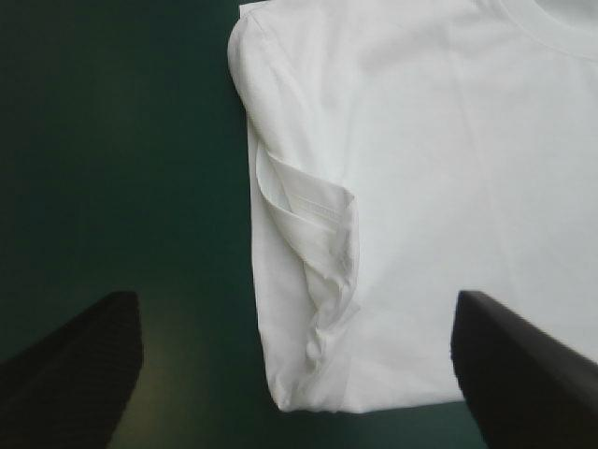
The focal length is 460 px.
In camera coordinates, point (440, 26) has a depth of 332mm.
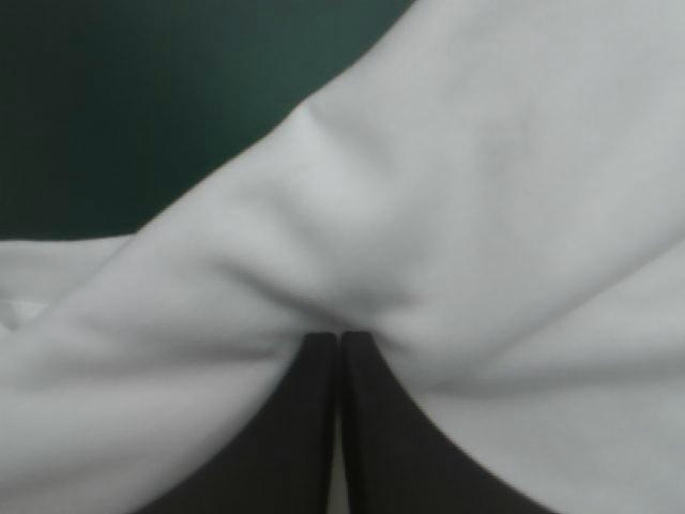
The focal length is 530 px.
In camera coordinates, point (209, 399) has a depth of 121mm.
